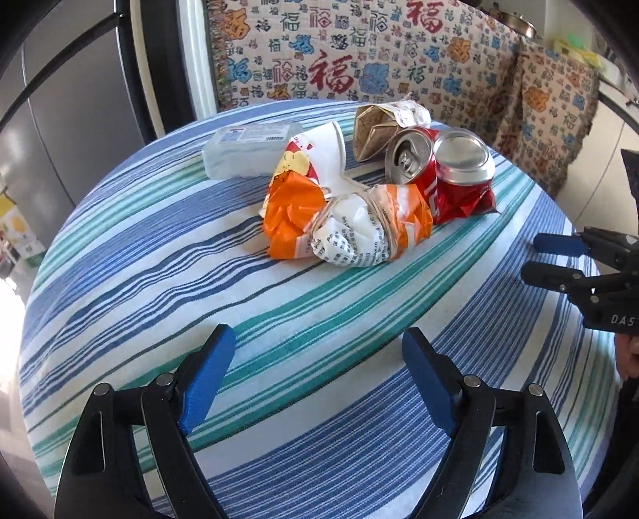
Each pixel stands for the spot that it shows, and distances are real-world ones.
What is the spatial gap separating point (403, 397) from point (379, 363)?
0.067 ft

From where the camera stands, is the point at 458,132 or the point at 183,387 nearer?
the point at 183,387

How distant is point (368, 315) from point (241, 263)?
7.7 centimetres

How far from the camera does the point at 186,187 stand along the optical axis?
0.189m

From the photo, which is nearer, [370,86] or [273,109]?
[273,109]

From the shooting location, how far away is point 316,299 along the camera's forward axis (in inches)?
5.01

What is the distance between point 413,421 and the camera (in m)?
0.089

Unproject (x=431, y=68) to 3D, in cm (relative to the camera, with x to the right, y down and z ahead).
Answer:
(31.9, -54.6, 46.2)

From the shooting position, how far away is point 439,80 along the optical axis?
49.0 centimetres

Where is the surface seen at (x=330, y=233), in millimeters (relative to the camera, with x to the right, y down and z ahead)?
(6, -15, 118)

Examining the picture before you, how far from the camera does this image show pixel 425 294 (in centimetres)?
13.0

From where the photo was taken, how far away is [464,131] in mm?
142

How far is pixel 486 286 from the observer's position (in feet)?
0.436

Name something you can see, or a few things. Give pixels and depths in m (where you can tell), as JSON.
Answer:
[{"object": "folded brown carton", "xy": [380, 127], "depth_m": 0.173}, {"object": "crumpled orange-and-white wrapper", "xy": [352, 227], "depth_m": 0.122}, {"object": "clear plastic box", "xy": [251, 149]}, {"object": "flattened paper cup", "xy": [319, 156], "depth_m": 0.166}, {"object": "patterned throw", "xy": [399, 60]}]

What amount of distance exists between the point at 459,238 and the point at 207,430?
19.4 cm

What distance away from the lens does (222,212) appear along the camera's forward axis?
167 mm

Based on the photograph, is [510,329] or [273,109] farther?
[273,109]

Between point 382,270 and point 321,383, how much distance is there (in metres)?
0.072
